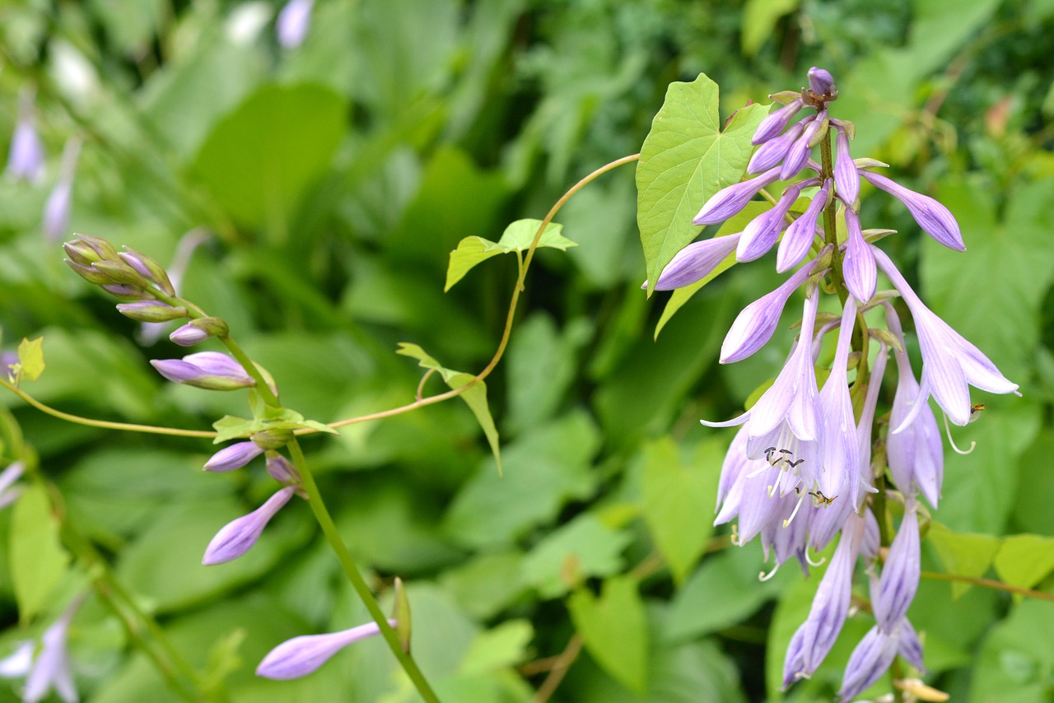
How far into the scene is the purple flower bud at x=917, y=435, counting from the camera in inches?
Approx. 12.1 inches
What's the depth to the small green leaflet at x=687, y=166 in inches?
Approx. 11.6 inches
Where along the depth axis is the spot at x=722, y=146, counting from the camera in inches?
Approx. 11.6 inches
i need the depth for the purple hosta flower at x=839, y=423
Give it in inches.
Approx. 11.3 inches
